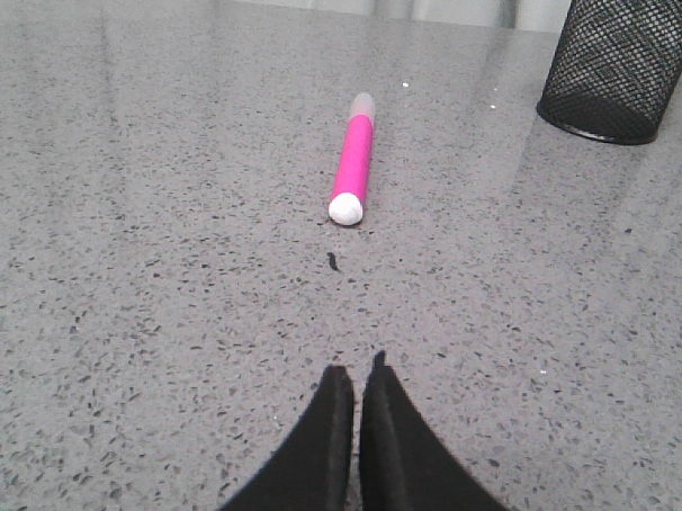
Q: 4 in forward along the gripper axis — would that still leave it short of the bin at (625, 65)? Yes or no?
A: yes
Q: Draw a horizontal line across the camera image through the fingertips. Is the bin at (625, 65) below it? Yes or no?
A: No
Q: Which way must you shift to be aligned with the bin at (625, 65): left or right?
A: Right!
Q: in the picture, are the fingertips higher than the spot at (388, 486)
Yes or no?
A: Yes
